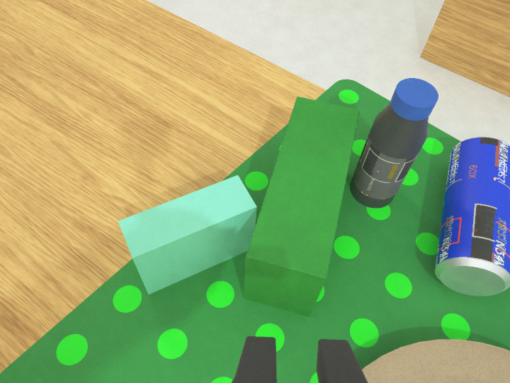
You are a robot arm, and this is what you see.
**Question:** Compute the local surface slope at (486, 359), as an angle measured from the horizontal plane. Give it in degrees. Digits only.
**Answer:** 38

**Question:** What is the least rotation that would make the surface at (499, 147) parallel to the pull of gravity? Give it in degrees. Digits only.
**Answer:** 83

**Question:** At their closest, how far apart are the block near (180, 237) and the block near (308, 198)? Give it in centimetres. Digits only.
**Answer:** 0.4

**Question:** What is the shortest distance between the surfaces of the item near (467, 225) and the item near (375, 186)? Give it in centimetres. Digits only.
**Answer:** 3.8

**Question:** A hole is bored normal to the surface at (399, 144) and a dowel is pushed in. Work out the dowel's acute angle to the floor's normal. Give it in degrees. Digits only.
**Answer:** 72

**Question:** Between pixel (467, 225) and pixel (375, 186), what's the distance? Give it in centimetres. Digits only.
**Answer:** 7.7

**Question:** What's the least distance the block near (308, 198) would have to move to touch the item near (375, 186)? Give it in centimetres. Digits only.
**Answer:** 1.1

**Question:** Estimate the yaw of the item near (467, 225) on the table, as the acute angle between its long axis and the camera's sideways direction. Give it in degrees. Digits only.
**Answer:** 70

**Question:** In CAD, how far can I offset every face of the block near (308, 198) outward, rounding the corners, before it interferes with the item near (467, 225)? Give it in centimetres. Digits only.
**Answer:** 8.6

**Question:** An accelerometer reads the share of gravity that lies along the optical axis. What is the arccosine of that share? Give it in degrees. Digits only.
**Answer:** 34

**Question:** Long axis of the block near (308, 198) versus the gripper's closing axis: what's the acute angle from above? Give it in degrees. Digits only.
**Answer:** 77

